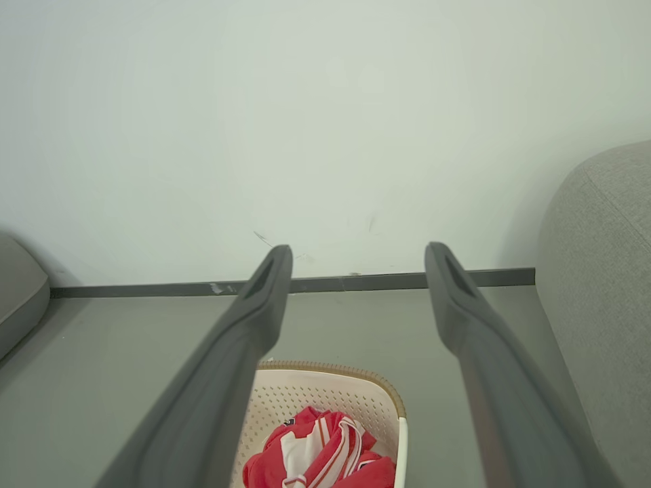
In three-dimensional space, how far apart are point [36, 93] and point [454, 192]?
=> 793 mm
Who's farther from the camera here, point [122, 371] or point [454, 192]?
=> Point [122, 371]
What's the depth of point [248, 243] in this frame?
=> 744 mm
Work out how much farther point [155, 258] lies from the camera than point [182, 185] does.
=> 165 mm
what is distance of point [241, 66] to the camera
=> 510 mm
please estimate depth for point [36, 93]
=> 631 mm
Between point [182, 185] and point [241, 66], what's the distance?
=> 281 mm
